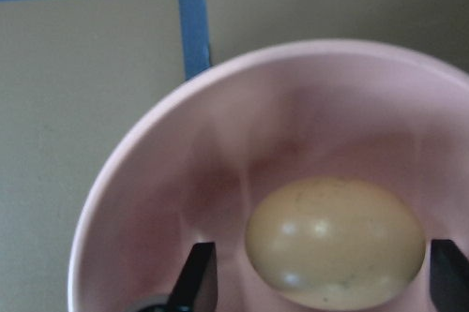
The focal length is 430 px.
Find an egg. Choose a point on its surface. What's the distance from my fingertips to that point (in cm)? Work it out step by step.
Where the fingertips would meet: pixel (320, 258), depth ≈ 16.0 cm
Egg: pixel (335, 242), depth ≈ 13.0 cm
Ahead = object depth - fingertip depth = 13.0 - 16.0 = -3.0 cm
Right of the fingertips ≈ 0.2 cm
Down from the fingertips ≈ -1.6 cm
Distance = sqrt(ahead^2 + right^2 + down^2) = sqrt((-3.0)^2 + 0.2^2 + (-1.6)^2) = 3.4 cm
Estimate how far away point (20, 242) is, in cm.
16.6
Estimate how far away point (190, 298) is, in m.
0.12
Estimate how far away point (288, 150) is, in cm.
15.8
